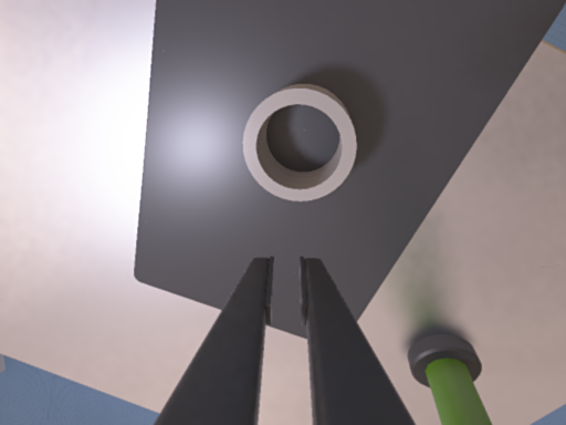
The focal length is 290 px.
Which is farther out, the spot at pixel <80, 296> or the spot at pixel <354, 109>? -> the spot at pixel <80, 296>
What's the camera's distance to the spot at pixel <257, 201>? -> 34.2 cm
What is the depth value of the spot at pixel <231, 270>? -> 39.6 cm
